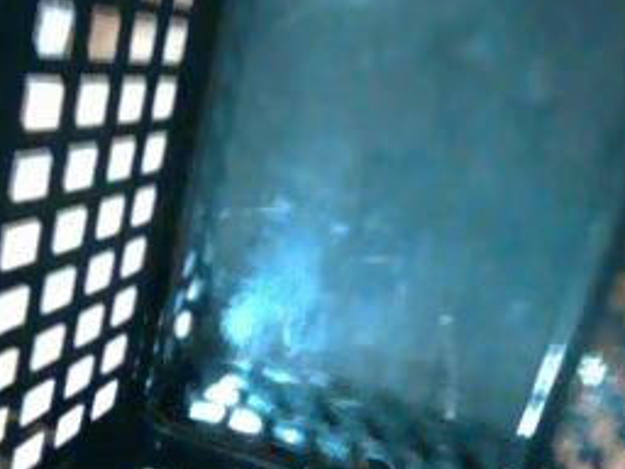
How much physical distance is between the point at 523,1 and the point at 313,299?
0.086 m

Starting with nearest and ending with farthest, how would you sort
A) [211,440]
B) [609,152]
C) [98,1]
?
[98,1] → [609,152] → [211,440]

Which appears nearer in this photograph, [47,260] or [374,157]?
[47,260]

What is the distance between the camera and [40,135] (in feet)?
0.436

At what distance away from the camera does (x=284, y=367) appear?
20.4cm

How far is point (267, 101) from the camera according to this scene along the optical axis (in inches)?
7.49

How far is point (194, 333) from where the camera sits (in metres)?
0.206

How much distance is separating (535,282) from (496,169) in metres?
0.029

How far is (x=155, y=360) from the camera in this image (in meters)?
0.208

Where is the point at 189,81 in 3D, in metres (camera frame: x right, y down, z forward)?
(-0.028, -0.035, 0.182)

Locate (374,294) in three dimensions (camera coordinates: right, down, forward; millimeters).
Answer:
(16, 15, 195)

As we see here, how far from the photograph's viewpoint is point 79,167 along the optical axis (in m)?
0.147

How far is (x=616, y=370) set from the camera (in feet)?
0.514

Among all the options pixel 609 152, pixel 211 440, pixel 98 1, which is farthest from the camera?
pixel 211 440

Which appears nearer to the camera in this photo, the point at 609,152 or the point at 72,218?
the point at 72,218

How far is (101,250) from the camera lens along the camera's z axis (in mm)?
165

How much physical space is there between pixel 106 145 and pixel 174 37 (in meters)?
0.030

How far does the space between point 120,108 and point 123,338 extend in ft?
0.192

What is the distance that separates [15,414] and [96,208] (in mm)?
41

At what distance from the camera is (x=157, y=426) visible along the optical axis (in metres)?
0.209

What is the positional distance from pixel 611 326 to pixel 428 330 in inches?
1.78

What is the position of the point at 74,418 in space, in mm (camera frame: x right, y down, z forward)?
(-52, 40, 175)

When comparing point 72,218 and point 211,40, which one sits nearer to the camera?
point 72,218
